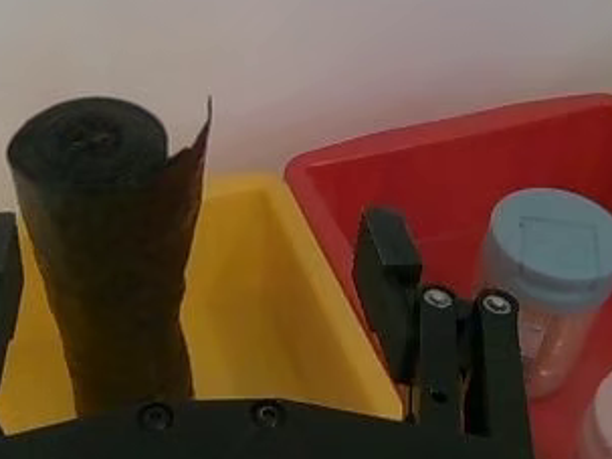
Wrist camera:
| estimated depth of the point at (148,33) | 35.1cm |
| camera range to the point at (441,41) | 42.1cm |
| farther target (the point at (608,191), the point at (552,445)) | the point at (608,191) |
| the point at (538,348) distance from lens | 35.2cm |
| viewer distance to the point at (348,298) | 32.3cm |
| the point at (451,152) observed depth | 41.0cm |
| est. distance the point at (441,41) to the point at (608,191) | 12.1cm |
